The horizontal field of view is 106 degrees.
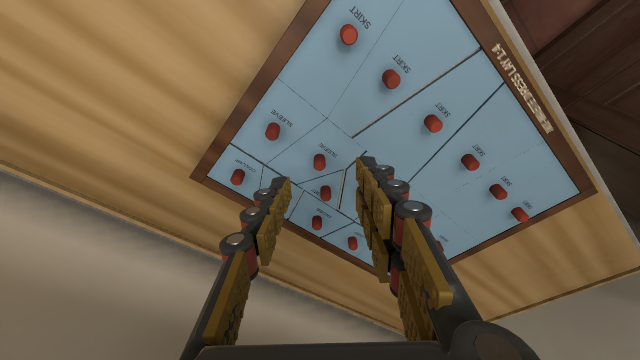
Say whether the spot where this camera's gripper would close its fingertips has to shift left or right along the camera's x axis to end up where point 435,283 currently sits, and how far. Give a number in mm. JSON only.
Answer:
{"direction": "right", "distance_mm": 28}

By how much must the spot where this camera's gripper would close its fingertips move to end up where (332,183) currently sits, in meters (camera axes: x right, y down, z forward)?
(0.012, -0.008, 0.121)

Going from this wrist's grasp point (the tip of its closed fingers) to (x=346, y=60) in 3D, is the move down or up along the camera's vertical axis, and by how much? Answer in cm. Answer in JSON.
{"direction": "up", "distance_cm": 11.3}

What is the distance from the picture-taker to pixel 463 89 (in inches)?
8.80

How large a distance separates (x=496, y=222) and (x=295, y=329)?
0.375 meters

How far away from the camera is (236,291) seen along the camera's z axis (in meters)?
0.087

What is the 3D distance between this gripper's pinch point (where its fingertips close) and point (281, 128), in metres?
0.108

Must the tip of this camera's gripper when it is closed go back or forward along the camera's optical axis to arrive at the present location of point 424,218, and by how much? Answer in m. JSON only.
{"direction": "back", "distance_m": 0.073}

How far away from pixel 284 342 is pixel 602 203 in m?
0.517

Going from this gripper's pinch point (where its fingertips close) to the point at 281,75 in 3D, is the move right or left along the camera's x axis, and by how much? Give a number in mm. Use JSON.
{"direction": "left", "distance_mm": 36}

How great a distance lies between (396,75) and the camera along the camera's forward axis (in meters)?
0.201

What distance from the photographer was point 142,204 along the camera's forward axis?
12.98 inches

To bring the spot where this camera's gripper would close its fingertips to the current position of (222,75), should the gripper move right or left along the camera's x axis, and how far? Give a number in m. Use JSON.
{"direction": "left", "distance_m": 0.094}

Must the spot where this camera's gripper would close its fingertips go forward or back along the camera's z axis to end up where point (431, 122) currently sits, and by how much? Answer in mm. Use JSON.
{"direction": "forward", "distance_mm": 60}

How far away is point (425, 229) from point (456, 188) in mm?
244

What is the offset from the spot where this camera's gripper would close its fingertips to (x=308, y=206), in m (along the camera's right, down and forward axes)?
(-0.017, 0.022, 0.144)

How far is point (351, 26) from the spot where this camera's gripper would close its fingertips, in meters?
0.127

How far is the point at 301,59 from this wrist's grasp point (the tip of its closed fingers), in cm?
12.2

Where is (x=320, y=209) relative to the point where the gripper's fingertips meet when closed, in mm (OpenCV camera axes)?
(-2, 26, 147)

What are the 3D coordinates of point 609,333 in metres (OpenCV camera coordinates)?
(0.917, 0.486, 0.775)
